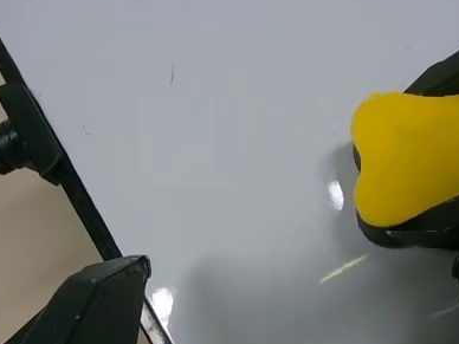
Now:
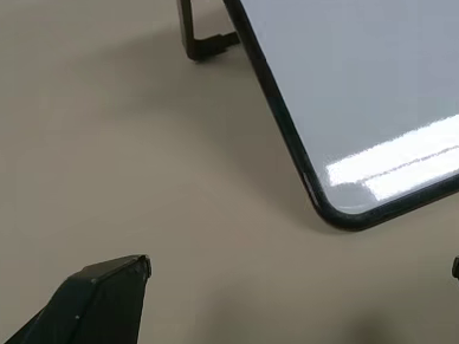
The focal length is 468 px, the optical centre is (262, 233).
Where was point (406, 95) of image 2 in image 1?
[326, 299]
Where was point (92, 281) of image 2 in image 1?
on the gripper
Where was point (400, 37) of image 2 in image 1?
[307, 218]
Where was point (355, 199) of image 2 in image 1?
out of view
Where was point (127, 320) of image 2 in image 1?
on the gripper
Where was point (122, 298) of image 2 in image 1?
on the gripper
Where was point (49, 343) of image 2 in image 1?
on the gripper
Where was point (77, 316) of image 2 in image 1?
on the gripper
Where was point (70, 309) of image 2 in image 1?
on the gripper
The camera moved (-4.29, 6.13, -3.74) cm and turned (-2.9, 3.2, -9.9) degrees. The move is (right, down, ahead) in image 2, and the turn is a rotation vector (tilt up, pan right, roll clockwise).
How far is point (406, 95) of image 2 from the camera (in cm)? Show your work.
Same point in image 1: (326, 299)
Lens distortion: small
Corrected for the turn = (326, 299) rotated by (2.9, -3.2, 9.9) degrees = (289, 282)
Parallax in y = 282 - 95 = 187 px
Pixels from centre = 282 - 233 = 49 px
Depth = (focal length × move down - pixels from centre × move ahead) / parallax = (468 × 6.13 - 49 × (-3.74)) / 187 = (2868.84 - (-183.26)) / 187 = 3052.1 / 187 = 16.3 cm
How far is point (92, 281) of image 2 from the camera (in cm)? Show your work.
Same point in image 1: it moves with the camera, so can't triangulate
Depth by eye ≈ 7.5 cm
